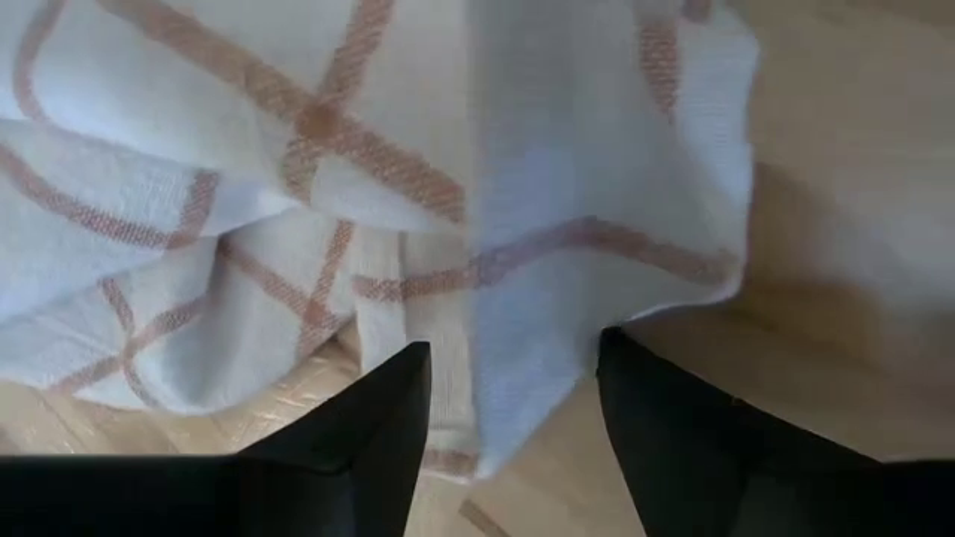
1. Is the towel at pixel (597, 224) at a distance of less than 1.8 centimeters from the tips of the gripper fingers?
no
